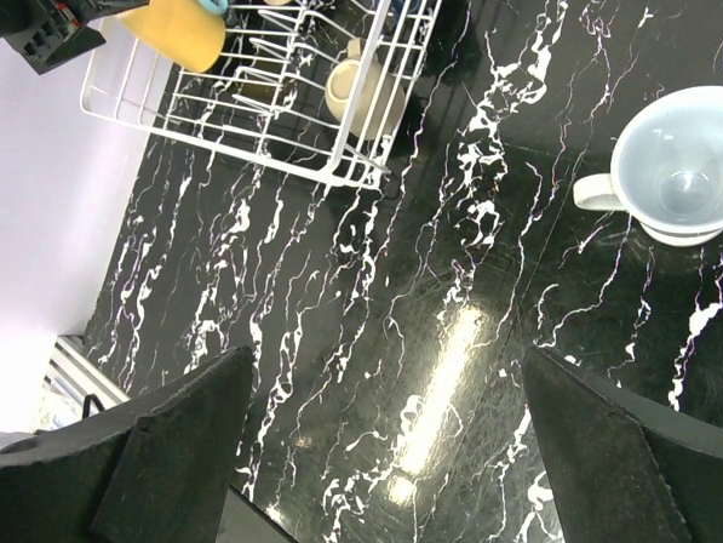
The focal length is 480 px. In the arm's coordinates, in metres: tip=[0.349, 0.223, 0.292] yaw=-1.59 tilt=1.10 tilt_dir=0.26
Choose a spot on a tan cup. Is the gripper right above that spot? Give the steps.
Tan cup: at (340, 81)
Going straight down, the gripper lands at: (552, 364)
Gap right in the picture ~ -0.153 m
Gap up in the picture ~ 0.252 m
Picture right, in the arm's axes = (cos(yaw), sin(yaw)) = (cos(-1.59), sin(-1.59)) = (-0.019, -1.000)
Picture up, in the arm's axes = (-sin(yaw), cos(yaw)) = (1.000, -0.019)
Move = gap right * picture right + gap up * picture up = -0.153 * (-0.019, -1.000) + 0.252 * (1.000, -0.019) = (0.255, 0.148) m
Goal = tip + move = (0.349, 0.223) + (0.255, 0.148) = (0.604, 0.371) m
Distance to move = sqrt(0.255**2 + 0.148**2) = 0.295 m
Lined up (within 0.02 m)? 0.295 >= 0.02, so no
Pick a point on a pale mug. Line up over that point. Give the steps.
Pale mug: at (693, 163)
Going straight down, the gripper lands at: (552, 364)
Gap right in the picture ~ 0.110 m
Gap up in the picture ~ 0.138 m
Picture right, in the arm's axes = (cos(yaw), sin(yaw)) = (cos(-1.59), sin(-1.59)) = (-0.019, -1.000)
Picture up, in the arm's axes = (-sin(yaw), cos(yaw)) = (1.000, -0.019)
Move = gap right * picture right + gap up * picture up = 0.110 * (-0.019, -1.000) + 0.138 * (1.000, -0.019) = (0.136, -0.113) m
Goal = tip + move = (0.349, 0.223) + (0.136, -0.113) = (0.485, 0.110) m
Distance to move = sqrt(0.136**2 + (-0.113)**2) = 0.177 m
Lined up to begin with (within 0.02 m)? 0.177 >= 0.02, so no
